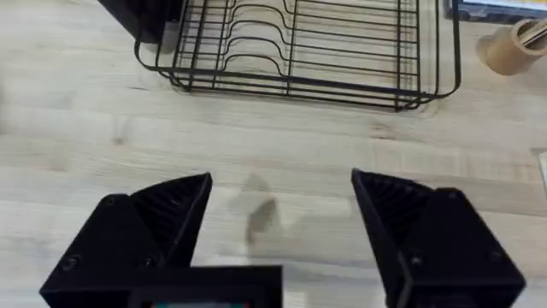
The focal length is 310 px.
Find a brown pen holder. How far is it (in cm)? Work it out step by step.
Position in the image: (513, 43)
Opposite edges: (503, 28), (527, 69)
Size in the image = sqrt((527 - 503)**2 + (69 - 28)**2) = 48 px
True size ~ 6.9 cm
Depth = focal length * true size / size in the image = 310 * 6.9 / 48 = 44.6 cm
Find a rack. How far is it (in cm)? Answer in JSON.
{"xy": [298, 43], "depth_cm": 49.2}
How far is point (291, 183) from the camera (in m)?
0.437
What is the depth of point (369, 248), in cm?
41.5
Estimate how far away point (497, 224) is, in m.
0.423
